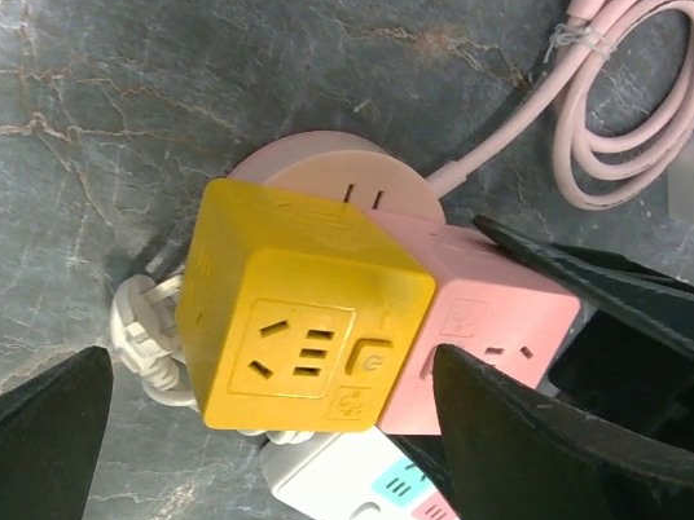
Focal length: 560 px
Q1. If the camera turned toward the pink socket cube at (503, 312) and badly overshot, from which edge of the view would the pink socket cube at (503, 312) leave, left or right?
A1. Left.

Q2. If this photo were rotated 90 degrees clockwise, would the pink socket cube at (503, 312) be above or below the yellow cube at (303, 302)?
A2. Below.

